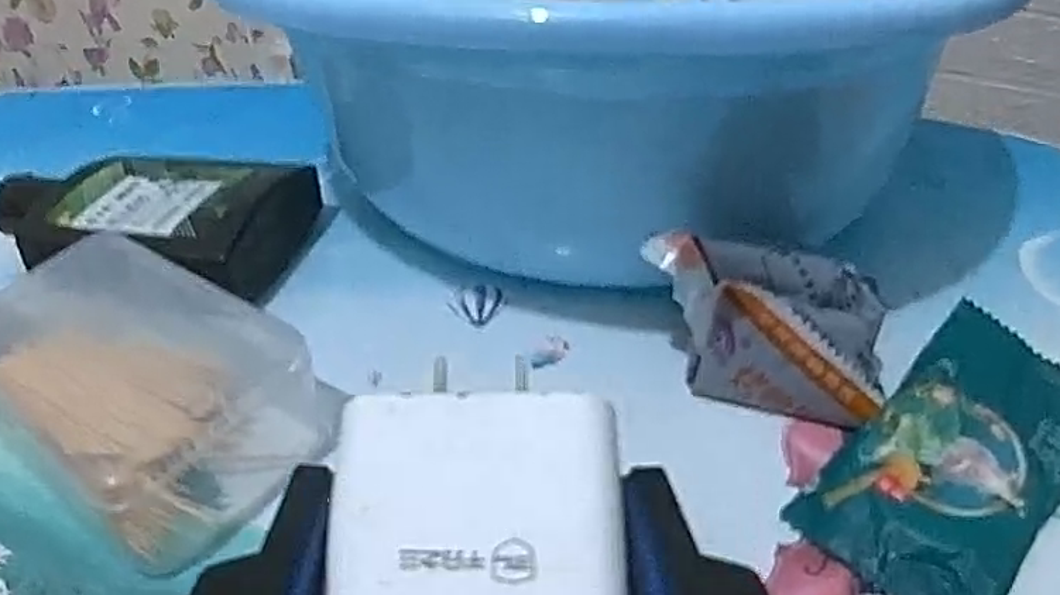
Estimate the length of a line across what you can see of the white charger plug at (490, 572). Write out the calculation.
Real size ≈ 3.6 cm
Edges: (326, 568), (625, 577)
Size in pixels = √((625 − 326)² + (577 − 568)²) = 299 px
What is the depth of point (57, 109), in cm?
40.4
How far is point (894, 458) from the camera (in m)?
0.166
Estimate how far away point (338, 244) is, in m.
0.272
